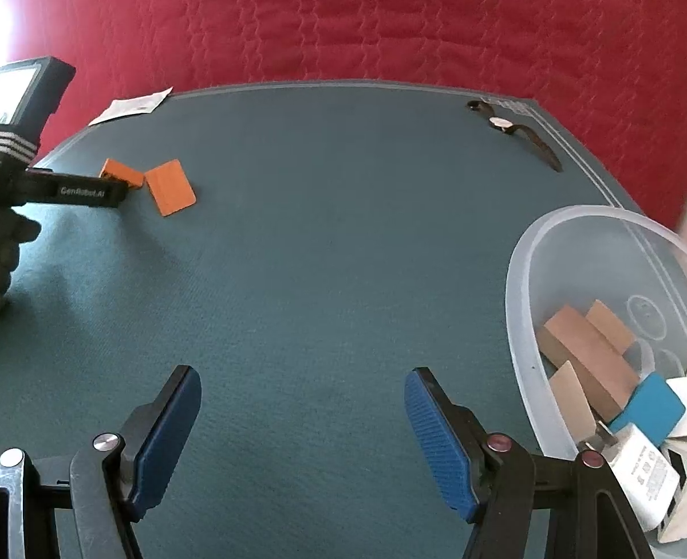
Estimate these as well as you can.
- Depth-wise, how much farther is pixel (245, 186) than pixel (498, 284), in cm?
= 7.6
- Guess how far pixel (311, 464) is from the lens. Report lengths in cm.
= 12.0
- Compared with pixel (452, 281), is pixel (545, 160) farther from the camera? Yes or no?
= yes
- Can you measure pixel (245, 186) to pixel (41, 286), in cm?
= 17.7
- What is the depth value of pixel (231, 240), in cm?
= 21.6
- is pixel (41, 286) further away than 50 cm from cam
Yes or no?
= no
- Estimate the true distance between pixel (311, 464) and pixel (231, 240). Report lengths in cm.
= 14.7
